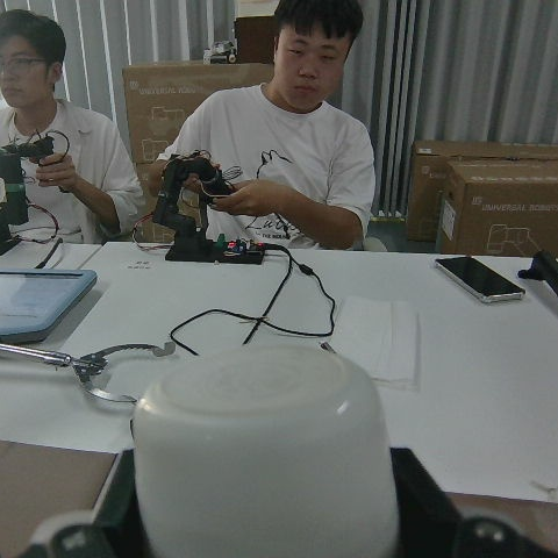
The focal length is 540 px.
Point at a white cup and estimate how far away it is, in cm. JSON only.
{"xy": [263, 448], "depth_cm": 10.5}
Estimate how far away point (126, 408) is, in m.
0.690
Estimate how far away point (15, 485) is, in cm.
48.3
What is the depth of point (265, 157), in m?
1.414
